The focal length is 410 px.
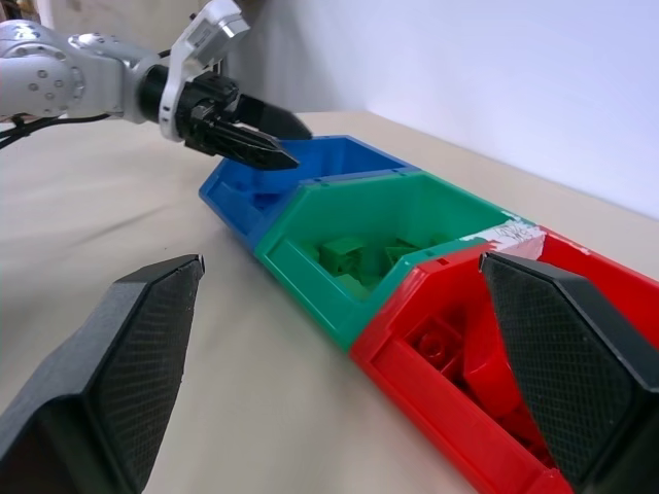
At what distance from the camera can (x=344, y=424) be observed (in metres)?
0.224

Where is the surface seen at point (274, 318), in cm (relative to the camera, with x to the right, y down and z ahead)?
(-3.6, 5.3, 29.8)

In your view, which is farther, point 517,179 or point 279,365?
point 517,179

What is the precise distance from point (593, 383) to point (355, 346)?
0.172 m

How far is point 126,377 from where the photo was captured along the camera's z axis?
6.3 cm

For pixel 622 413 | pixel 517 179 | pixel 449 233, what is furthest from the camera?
pixel 517 179

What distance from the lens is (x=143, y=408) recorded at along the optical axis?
0.224ft

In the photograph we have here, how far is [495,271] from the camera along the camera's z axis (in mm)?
96

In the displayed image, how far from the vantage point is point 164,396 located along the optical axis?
0.250 ft

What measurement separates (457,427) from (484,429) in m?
0.012

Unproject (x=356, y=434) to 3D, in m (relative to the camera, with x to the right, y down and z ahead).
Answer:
(0.018, 0.102, 0.218)

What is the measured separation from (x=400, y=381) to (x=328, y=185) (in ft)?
0.509

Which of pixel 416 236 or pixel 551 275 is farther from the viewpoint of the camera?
pixel 416 236

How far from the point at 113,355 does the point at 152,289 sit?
1.6 centimetres

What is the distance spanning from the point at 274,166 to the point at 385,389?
0.193 metres

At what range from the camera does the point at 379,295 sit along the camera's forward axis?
0.764 feet

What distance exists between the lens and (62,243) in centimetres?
35.6

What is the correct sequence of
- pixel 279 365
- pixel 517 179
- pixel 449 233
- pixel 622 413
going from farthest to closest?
1. pixel 517 179
2. pixel 449 233
3. pixel 279 365
4. pixel 622 413

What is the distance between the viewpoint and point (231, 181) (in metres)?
0.385

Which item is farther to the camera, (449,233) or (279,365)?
(449,233)

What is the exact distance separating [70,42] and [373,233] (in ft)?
0.910

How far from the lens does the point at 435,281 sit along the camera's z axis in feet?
0.744

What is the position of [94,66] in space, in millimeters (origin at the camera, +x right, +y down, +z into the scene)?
(-173, -136, 307)
